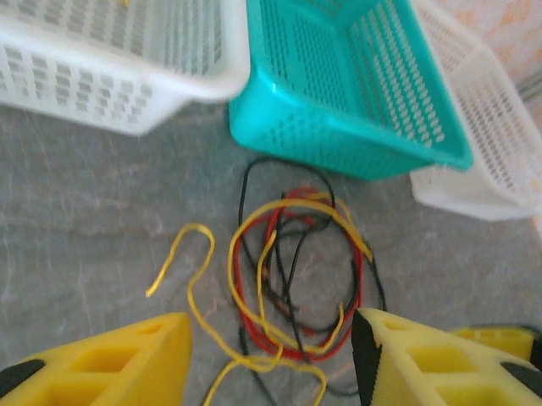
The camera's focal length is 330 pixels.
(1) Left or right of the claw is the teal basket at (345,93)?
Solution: right
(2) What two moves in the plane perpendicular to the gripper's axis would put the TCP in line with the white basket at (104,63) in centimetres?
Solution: 7.6 centimeters left and 6.4 centimeters up
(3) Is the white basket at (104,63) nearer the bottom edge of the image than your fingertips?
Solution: no
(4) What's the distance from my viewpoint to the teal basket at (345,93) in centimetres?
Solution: about 45.9 centimeters
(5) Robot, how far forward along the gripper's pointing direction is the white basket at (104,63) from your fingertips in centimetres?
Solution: about 9.2 centimeters
